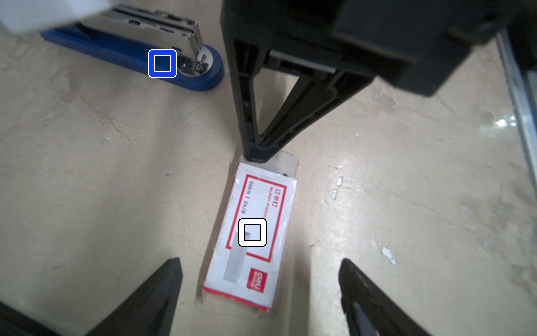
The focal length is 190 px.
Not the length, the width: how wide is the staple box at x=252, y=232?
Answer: 3.9 cm.
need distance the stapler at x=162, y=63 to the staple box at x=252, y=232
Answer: 13.3 cm.
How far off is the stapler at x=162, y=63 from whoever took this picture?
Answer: 14.3 cm.
